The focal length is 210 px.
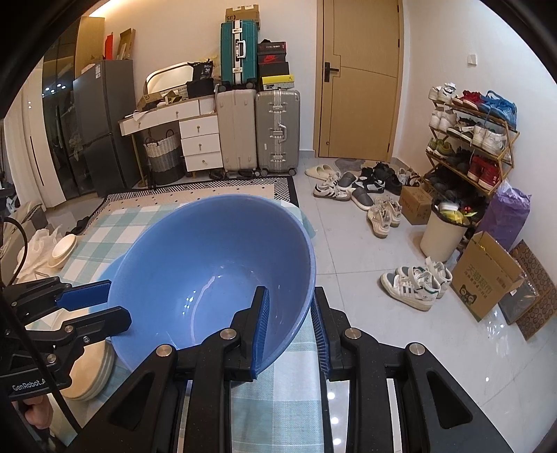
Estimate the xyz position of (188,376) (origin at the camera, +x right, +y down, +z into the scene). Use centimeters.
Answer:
(-3.9, 5.3, 6.5)

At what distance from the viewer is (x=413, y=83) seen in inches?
63.10

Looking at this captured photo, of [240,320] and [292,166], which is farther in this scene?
[292,166]

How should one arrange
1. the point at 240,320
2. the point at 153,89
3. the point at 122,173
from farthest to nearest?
the point at 122,173
the point at 153,89
the point at 240,320

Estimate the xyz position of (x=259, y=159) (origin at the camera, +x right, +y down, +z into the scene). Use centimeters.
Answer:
(-29.8, -85.8, 212.6)

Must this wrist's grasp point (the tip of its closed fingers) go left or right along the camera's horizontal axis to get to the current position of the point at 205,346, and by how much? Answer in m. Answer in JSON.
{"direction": "left", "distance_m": 0.033}

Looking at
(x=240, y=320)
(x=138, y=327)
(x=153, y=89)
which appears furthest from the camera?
(x=153, y=89)

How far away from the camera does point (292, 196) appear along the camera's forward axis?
71.51 inches

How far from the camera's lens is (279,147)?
205.4 centimetres

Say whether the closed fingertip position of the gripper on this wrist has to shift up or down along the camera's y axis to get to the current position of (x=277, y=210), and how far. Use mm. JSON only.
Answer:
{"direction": "up", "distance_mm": 64}

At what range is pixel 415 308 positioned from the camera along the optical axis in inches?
35.99

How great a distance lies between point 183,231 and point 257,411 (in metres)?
0.267

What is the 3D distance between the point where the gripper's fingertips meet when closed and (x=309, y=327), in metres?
0.248

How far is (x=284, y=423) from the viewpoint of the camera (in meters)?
0.220

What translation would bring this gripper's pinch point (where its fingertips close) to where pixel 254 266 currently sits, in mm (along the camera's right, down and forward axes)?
(-36, -10, 91)

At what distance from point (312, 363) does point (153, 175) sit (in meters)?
2.546

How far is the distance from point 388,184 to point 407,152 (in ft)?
2.521

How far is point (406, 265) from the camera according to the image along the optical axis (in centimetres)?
115.5

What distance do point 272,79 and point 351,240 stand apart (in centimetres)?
174.3

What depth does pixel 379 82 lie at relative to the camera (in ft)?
5.962

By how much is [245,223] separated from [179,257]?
0.089 metres

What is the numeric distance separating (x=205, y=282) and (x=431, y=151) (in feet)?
6.289

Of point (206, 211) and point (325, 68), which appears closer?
point (206, 211)

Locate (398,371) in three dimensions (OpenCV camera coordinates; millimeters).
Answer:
(43, 52, 64)

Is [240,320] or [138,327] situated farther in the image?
[138,327]

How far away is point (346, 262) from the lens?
119.9 centimetres

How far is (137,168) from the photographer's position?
2070mm
